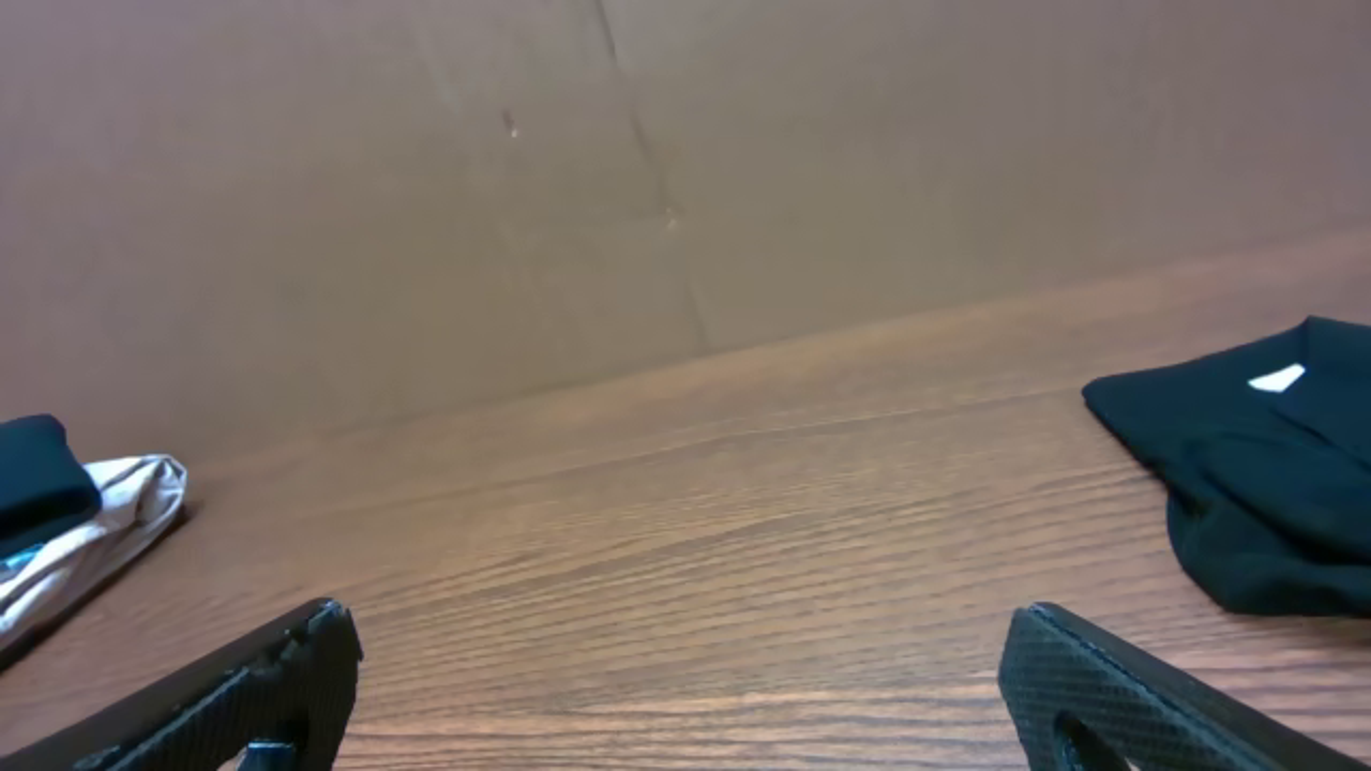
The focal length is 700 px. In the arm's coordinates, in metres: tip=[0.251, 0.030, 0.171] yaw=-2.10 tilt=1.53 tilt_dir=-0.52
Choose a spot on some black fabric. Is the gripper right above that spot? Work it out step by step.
Black fabric: pixel (1258, 457)
Where the gripper would land: below the image
Error right in the image: about 0.223 m
Error up in the image: about 0.192 m
Image right, in the arm's axes = (cos(yaw), sin(yaw)) = (cos(-2.10), sin(-2.10)) = (-0.505, -0.863)
Image up, in the arm's axes = (-sin(yaw), cos(yaw)) = (0.863, -0.505)
Move = error right * image right + error up * image up = 0.223 * (-0.505, -0.863) + 0.192 * (0.863, -0.505) = (0.053, -0.289) m
New position = tip + move = (0.251, 0.030) + (0.053, -0.289) = (0.304, -0.259) m
Distance to move = sqrt(0.053^2 + (-0.289)^2) = 0.294 m
Lined up (within 0.02 m)? 0.294 >= 0.02, so no
